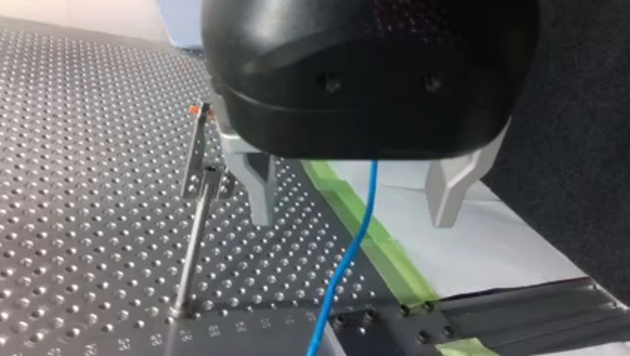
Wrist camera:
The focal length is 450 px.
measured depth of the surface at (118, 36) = 79.1 centimetres.
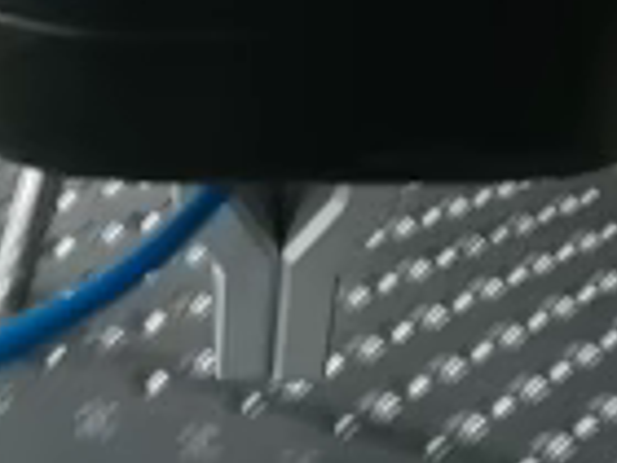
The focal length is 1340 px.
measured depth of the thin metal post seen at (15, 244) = 24.5 centimetres.
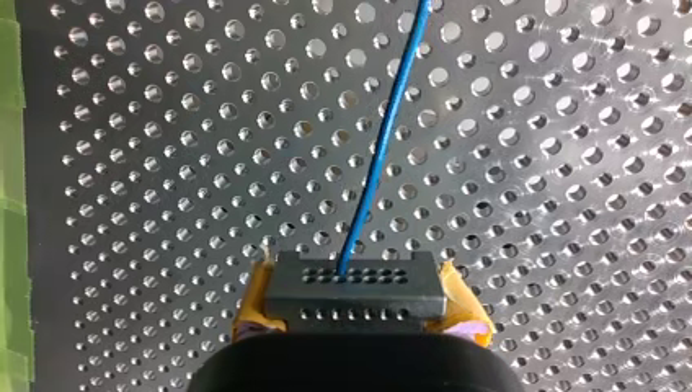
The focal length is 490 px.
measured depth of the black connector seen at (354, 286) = 11.6 centimetres.
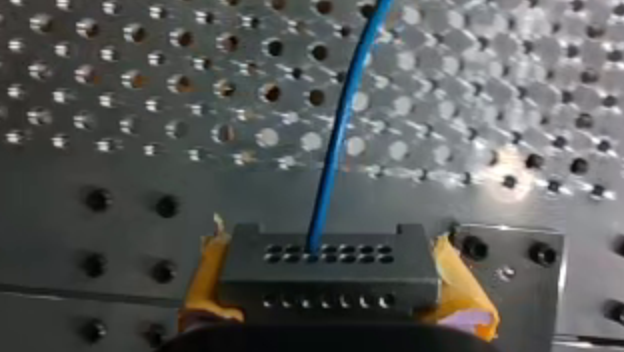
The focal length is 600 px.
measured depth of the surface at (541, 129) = 26.8 centimetres.
